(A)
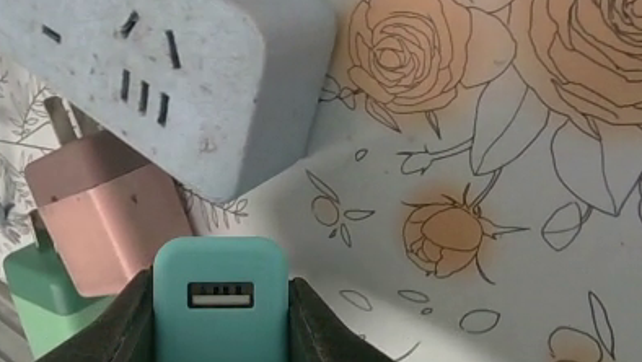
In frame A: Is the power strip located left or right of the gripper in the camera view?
left
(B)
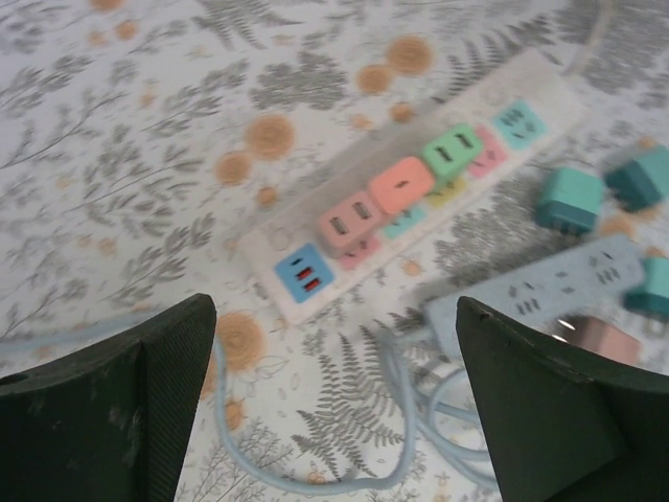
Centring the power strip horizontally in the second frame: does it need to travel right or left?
left
